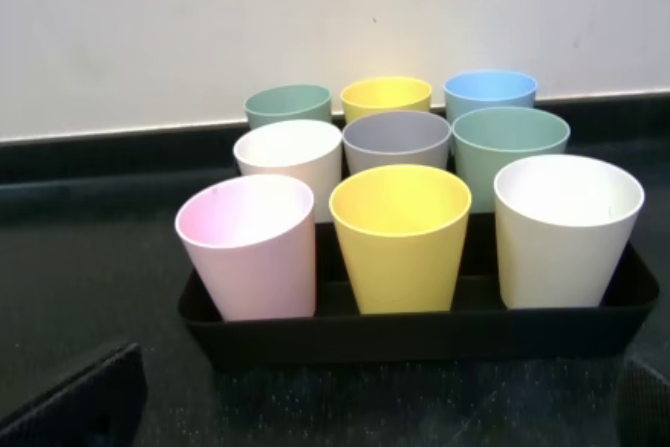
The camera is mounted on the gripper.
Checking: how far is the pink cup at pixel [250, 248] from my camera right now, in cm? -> 24.3 cm.
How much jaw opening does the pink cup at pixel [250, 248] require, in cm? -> 6.6 cm.
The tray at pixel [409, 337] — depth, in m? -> 0.273 m.
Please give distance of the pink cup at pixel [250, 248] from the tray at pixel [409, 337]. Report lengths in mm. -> 100 mm.
